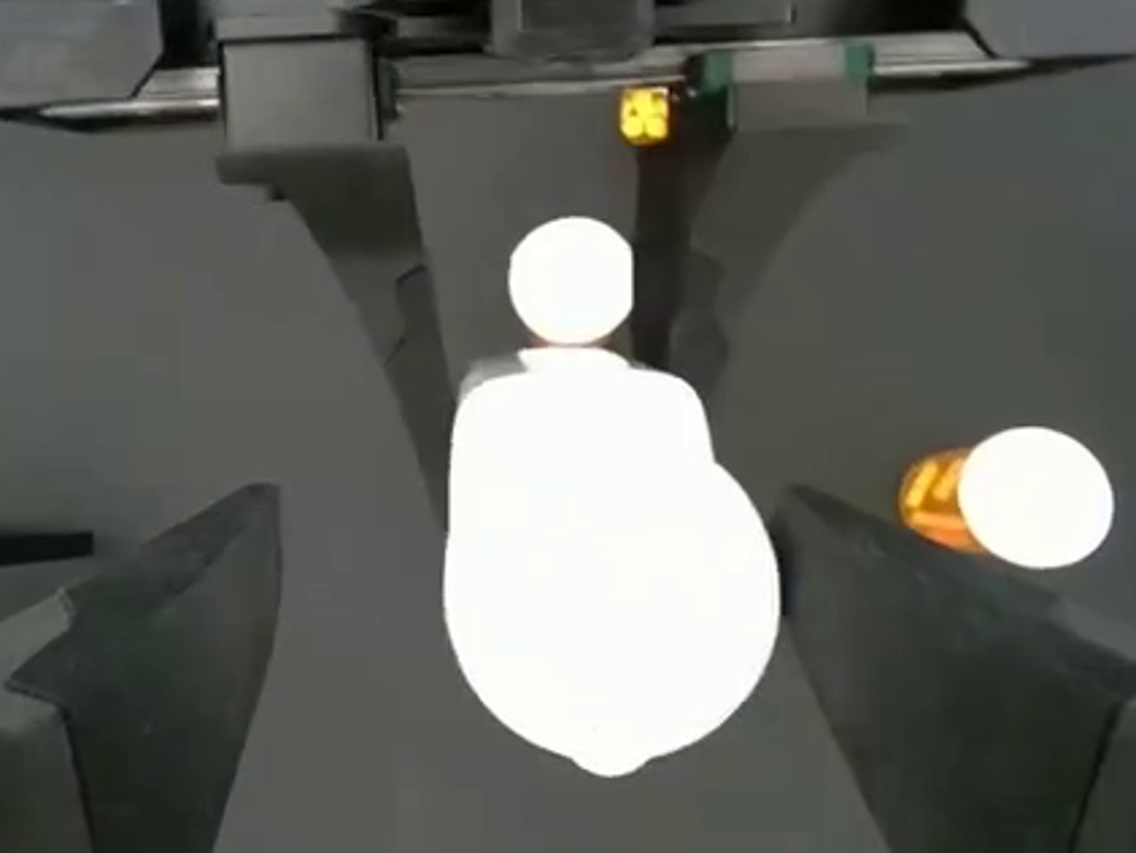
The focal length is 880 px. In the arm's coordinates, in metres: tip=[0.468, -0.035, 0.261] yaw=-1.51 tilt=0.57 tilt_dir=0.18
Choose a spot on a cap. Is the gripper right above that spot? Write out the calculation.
Cap: at (611, 568)
Spot straight below the gripper: (527, 528)
Error right in the image ≈ 0.009 m
Error up in the image ≈ -0.005 m
Image right, in the arm's axes = (cos(yaw), sin(yaw)) = (cos(-1.51), sin(-1.51)) = (0.061, -0.998)
Image up, in the arm's axes = (-sin(yaw), cos(yaw)) = (0.998, 0.061)
Move = error right × image right + error up × image up = 0.009 × (0.061, -0.998) + (-0.005) × (0.998, 0.061) = (-0.004, -0.009) m
Goal = tip + move = (0.468, -0.035) + (-0.004, -0.009) = (0.464, -0.044) m
Length of the move = √((-0.004)² + (-0.009)²) = 0.010 m
Lined up (within 0.02 m)? 0.010 < 0.02, so yes
